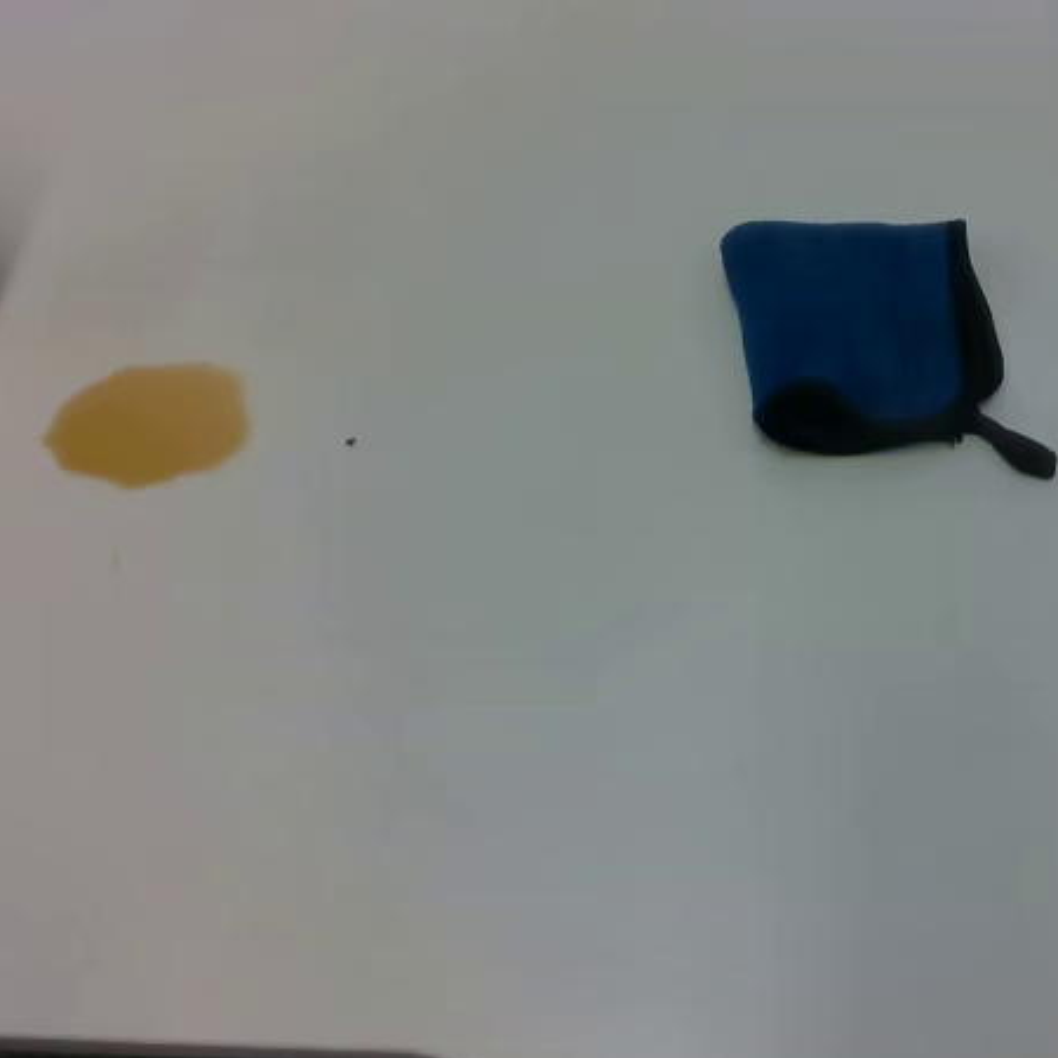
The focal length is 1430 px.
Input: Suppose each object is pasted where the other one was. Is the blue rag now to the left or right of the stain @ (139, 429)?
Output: left
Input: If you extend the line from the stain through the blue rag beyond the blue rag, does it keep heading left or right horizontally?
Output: right
